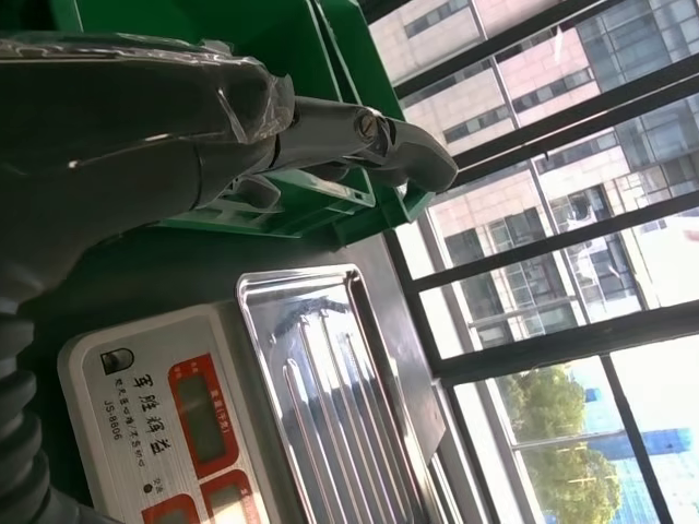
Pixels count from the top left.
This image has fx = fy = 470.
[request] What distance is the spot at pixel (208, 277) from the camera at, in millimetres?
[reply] Depth: 421mm.
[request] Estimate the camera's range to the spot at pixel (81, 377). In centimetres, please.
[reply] Approximately 25.1cm.
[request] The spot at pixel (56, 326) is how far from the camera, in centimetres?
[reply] 27.3cm.
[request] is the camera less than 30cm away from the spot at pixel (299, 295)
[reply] No
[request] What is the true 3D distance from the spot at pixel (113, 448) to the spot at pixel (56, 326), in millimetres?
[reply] Close to 83mm.
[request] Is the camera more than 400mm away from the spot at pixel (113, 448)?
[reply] No
